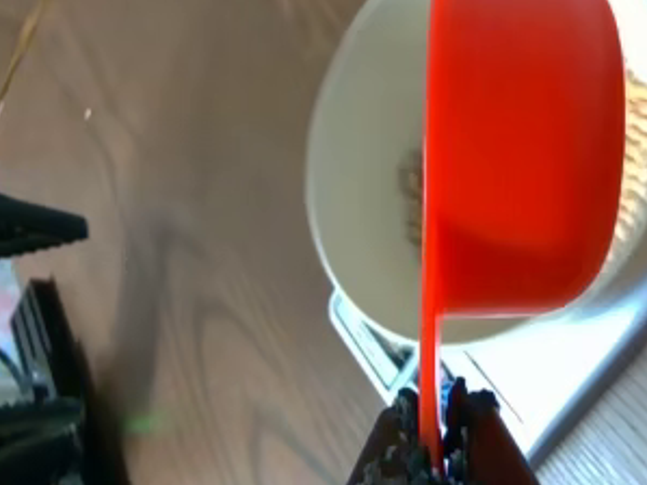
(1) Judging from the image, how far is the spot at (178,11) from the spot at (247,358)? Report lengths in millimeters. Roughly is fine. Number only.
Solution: 341
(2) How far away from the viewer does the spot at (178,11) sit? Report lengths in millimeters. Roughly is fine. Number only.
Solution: 661
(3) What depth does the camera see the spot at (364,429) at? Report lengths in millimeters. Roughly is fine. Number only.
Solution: 412
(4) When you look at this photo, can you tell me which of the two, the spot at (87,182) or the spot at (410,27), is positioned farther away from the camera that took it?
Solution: spot at (87,182)
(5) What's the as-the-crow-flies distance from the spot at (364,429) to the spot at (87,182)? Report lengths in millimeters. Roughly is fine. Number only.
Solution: 457
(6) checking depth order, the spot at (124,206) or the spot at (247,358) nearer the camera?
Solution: spot at (247,358)
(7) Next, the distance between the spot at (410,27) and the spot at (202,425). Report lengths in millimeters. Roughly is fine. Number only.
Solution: 343
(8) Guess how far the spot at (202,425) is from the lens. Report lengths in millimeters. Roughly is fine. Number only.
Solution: 534
